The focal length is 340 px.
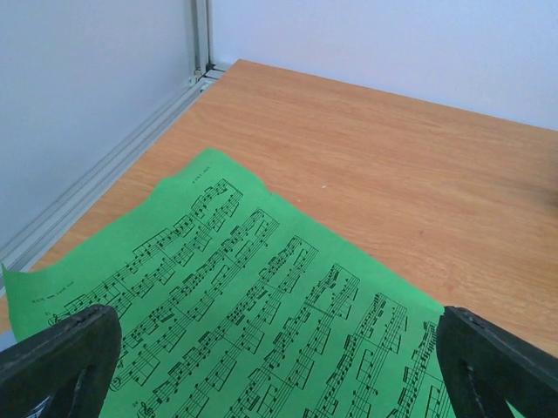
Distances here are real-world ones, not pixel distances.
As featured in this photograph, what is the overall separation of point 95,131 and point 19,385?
0.370 m

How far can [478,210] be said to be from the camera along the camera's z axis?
0.342 m

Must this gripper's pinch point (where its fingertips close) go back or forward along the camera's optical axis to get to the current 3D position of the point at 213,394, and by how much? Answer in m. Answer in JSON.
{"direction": "forward", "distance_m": 0.103}

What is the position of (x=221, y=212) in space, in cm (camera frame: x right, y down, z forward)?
(-4.6, 0.5, 28.6)

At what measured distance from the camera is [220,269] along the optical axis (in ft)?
0.854

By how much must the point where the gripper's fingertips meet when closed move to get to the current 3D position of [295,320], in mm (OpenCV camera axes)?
(12, 45, 142)

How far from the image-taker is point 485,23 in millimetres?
419

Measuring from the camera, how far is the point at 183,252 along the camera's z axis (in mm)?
264

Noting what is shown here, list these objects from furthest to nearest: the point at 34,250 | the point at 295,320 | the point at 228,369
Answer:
the point at 34,250, the point at 295,320, the point at 228,369

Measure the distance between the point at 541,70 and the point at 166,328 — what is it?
1.735 ft

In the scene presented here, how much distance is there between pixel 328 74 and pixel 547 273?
37.9 centimetres

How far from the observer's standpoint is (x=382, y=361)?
0.703 feet

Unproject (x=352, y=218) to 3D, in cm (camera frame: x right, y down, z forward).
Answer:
(7.1, 1.1, 31.8)

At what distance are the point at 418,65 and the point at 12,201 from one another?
0.504 m

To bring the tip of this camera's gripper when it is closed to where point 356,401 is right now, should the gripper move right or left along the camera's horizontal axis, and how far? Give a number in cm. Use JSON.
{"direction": "right", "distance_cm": 4.6}

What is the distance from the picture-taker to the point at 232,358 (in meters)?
0.215

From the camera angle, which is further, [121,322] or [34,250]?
[34,250]

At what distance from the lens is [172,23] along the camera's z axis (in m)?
0.462

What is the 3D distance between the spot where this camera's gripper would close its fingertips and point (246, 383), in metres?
0.133

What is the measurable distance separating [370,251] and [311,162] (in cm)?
12.5

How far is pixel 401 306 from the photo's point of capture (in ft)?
0.837

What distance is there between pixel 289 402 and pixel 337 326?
6.0cm

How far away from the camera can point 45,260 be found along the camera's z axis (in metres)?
0.256

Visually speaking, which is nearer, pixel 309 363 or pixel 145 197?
pixel 309 363

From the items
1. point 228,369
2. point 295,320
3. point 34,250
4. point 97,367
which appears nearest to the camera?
point 97,367

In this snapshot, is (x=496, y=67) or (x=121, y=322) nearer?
(x=121, y=322)

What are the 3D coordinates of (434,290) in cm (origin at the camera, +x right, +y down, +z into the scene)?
(12.6, 6.7, 26.9)
